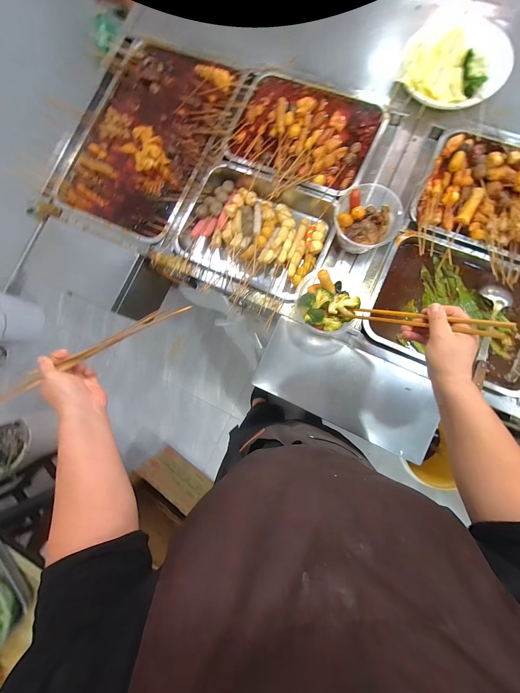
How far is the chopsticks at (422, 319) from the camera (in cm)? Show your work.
Edge pixels: (340, 312), (515, 329)
Real span ≈ 32.0 cm
Apparent span = √((515 - 340)² + (329 - 312)²) = 176 px
Focal length ≈ 250 px
Distance = focal length · real span / apparent span = 250 · 32.0 / 176 = 45.5 cm
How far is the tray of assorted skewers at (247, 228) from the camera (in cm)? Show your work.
Edge pixels: (192, 204), (324, 258)
Real span ≈ 39.1 cm
Apparent span = √((324 - 192)² + (258 - 204)²) = 143 px
Distance = focal length · real span / apparent span = 250 · 39.1 / 143 = 68.4 cm
